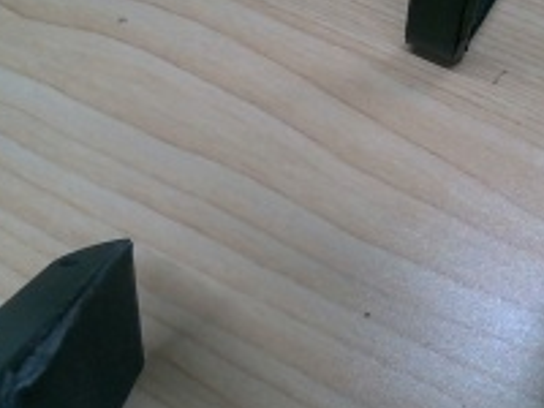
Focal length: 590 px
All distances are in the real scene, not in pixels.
- Any idea how far the spot at pixel <44, 218> is from the spot at pixel <80, 218>?
- roughly 0.6 centimeters
- How far away does the spot at pixel <501, 88> sit from the point where this was shot?
- It's roughly 10.7 centimeters from the lens.
- distance camera the spot at pixel <44, 218>
- I'd estimate 9.9 centimeters.
